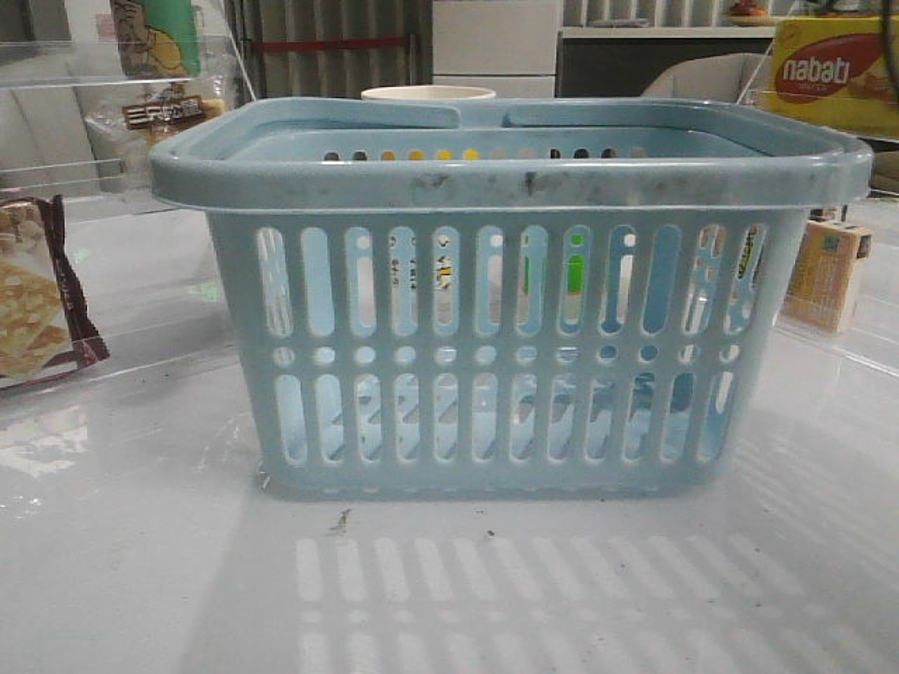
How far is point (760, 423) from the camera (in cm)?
43.8
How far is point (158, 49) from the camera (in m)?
0.588
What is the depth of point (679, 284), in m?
0.309
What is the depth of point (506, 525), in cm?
35.2
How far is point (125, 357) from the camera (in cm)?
52.5
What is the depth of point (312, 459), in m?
0.353
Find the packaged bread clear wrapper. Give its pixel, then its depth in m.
(127, 118), 0.546 m
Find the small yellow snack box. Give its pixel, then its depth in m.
(821, 281), 0.539 m
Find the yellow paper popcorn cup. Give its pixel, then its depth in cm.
(395, 94), 66.7 cm
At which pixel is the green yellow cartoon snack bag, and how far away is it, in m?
(155, 38), 0.585 m
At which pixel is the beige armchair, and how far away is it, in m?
(733, 79), 1.627 m
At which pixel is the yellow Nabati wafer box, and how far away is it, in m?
(836, 73), 0.589 m
